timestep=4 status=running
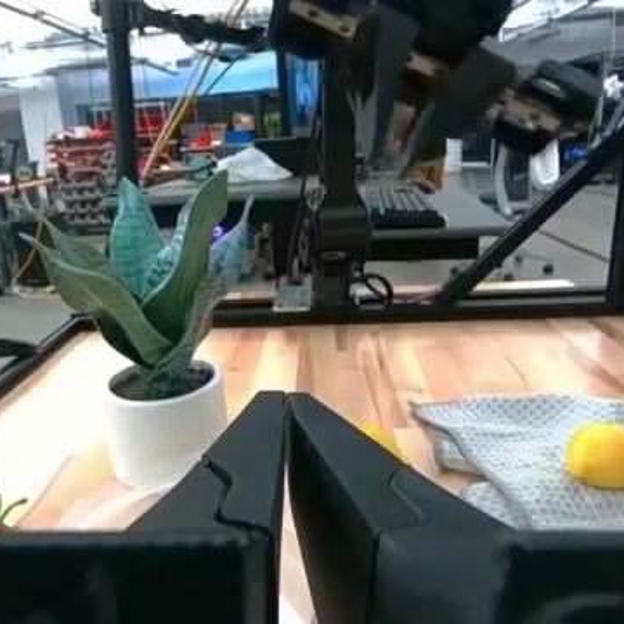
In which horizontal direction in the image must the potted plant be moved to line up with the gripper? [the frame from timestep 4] right
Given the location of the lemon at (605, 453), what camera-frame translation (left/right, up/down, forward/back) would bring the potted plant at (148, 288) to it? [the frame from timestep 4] 11.7 inches right, 4.2 inches down, 2.1 inches back
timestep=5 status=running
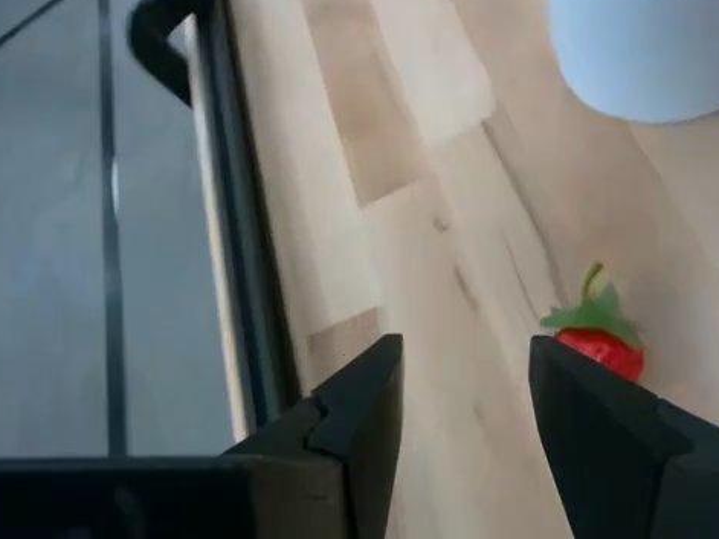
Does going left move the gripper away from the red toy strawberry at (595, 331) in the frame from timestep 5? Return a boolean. true
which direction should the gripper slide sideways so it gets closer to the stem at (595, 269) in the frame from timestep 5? right
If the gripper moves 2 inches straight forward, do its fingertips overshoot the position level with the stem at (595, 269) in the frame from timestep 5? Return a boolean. false
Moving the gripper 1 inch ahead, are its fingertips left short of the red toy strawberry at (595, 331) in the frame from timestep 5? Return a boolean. true
